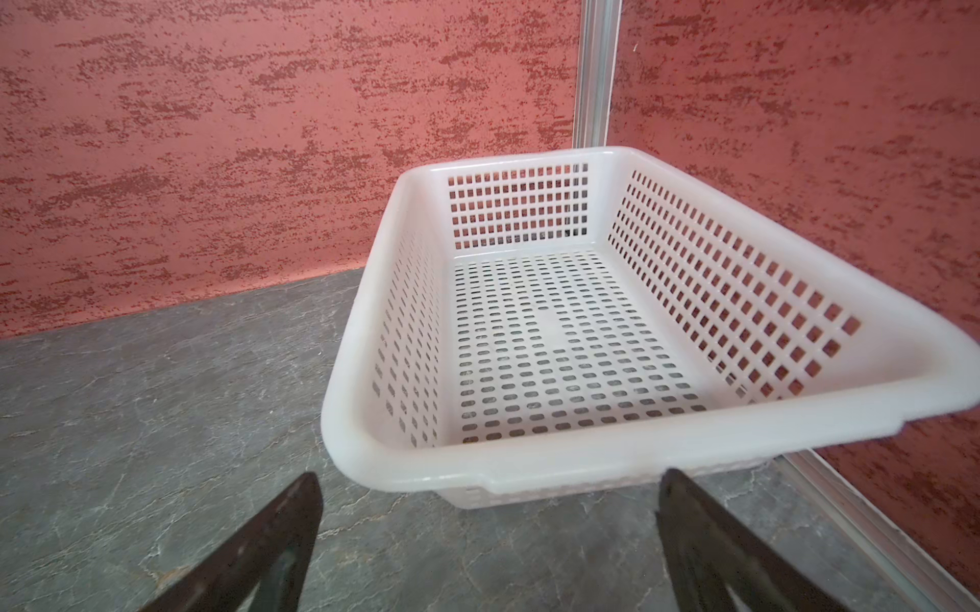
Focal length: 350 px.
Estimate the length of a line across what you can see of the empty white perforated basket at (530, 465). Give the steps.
True span ≈ 26.3 cm
Edge pixels: (337, 354), (866, 274)
Span in the image = √((866 - 337)² + (354 - 274)²) = 535 px
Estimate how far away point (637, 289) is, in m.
0.338
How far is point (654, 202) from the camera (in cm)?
33.2
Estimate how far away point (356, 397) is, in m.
0.139
